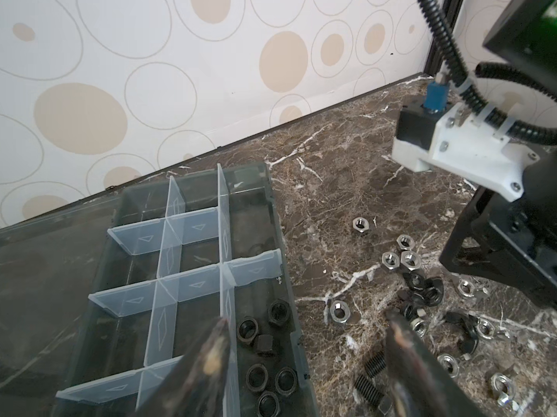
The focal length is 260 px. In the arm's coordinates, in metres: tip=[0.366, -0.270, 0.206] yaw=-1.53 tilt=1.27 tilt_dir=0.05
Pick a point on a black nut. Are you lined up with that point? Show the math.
Black nut: pixel (280, 311)
Going straight down, the gripper lands at: (312, 403)
Error right in the image ~ -0.033 m
Error up in the image ~ 0.078 m
Image right, in the arm's axes = (cos(yaw), sin(yaw)) = (cos(-1.53), sin(-1.53)) = (0.041, -0.999)
Image up, in the arm's axes = (-sin(yaw), cos(yaw)) = (0.999, 0.041)
Move = error right * image right + error up * image up = -0.033 * (0.041, -0.999) + 0.078 * (0.999, 0.041) = (0.077, 0.036) m
New position = tip + move = (0.366, -0.270) + (0.077, 0.036) = (0.443, -0.234) m
Length of the move = sqrt(0.077**2 + 0.036**2) = 0.085 m
Lined up (within 0.02 m)? 0.085 >= 0.02, so no
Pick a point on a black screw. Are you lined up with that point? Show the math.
Black screw: pixel (375, 364)
Going straight down, the gripper lands at: (312, 403)
Error right in the image ~ 0.060 m
Error up in the image ~ 0.032 m
Image right, in the arm's axes = (cos(yaw), sin(yaw)) = (cos(-1.53), sin(-1.53)) = (0.041, -0.999)
Image up, in the arm's axes = (-sin(yaw), cos(yaw)) = (0.999, 0.041)
Move = error right * image right + error up * image up = 0.060 * (0.041, -0.999) + 0.032 * (0.999, 0.041) = (0.034, -0.059) m
New position = tip + move = (0.366, -0.270) + (0.034, -0.059) = (0.400, -0.329) m
Length of the move = sqrt(0.034**2 + (-0.059)**2) = 0.068 m
Lined up (within 0.02 m)? 0.068 >= 0.02, so no
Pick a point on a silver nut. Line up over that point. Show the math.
Silver nut: pixel (406, 244)
Going straight down, the gripper lands at: (312, 403)
Error right in the image ~ 0.127 m
Error up in the image ~ 0.160 m
Image right, in the arm's axes = (cos(yaw), sin(yaw)) = (cos(-1.53), sin(-1.53)) = (0.041, -0.999)
Image up, in the arm's axes = (-sin(yaw), cos(yaw)) = (0.999, 0.041)
Move = error right * image right + error up * image up = 0.127 * (0.041, -0.999) + 0.160 * (0.999, 0.041) = (0.165, -0.120) m
New position = tip + move = (0.366, -0.270) + (0.165, -0.120) = (0.531, -0.390) m
Length of the move = sqrt(0.165**2 + (-0.120)**2) = 0.204 m
Lined up before the move (within 0.02 m)? 0.204 >= 0.02, so no
